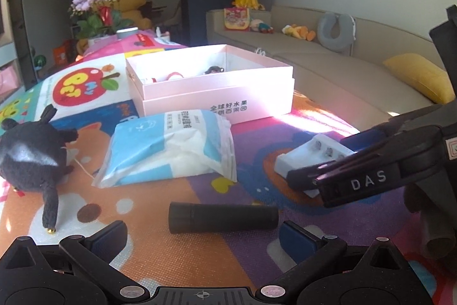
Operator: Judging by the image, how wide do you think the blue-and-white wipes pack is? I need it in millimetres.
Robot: 61 millimeters.
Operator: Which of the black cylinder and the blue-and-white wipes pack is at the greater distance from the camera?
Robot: The blue-and-white wipes pack.
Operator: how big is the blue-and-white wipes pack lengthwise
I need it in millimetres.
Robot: 113 millimeters.
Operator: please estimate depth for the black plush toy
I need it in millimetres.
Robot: 175 millimeters.
